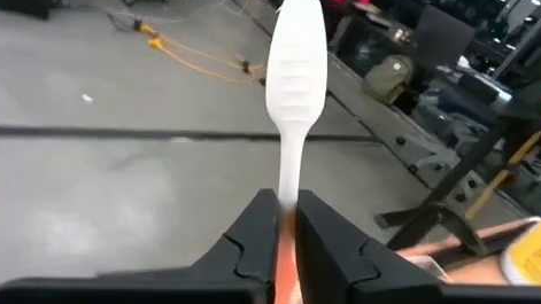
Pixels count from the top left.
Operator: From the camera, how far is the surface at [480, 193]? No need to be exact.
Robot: 9 feet
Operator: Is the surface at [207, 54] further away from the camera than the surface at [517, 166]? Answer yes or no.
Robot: yes
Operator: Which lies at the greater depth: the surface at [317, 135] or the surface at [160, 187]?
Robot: the surface at [317, 135]
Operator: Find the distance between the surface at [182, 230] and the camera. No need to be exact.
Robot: 5 feet
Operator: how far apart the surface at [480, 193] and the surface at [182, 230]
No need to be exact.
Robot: 7 feet
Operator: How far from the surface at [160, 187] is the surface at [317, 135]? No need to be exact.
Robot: 4 feet
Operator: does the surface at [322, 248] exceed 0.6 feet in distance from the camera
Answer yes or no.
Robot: no
